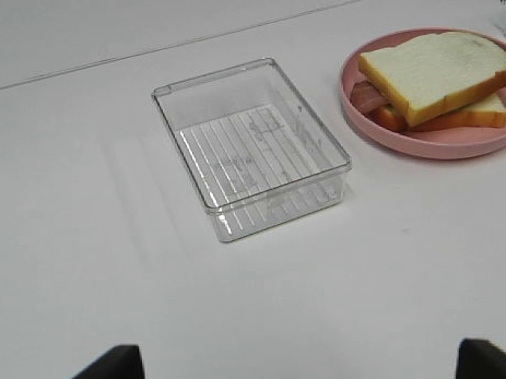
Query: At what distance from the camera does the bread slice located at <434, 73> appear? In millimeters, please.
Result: 540 millimeters
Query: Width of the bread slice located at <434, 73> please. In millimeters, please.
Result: 134 millimeters
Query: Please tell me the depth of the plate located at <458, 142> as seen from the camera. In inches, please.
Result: 21.3 inches
